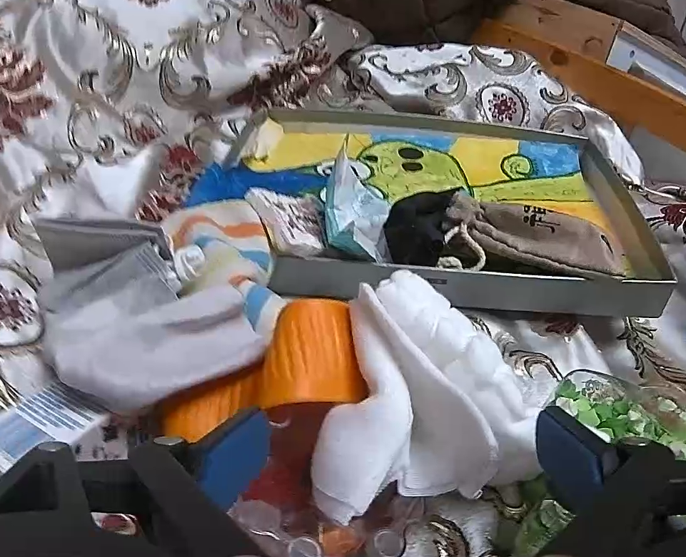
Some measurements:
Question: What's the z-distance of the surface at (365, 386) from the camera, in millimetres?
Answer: It's about 196 mm away.

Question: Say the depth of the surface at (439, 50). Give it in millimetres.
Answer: The depth is 740 mm.

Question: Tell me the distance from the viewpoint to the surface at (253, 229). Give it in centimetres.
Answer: Around 32.8 cm.

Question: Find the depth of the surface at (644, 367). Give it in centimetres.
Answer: Approximately 34.6 cm.

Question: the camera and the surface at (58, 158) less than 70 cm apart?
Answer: Yes

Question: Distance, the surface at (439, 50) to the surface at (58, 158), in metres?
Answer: About 0.558 m.

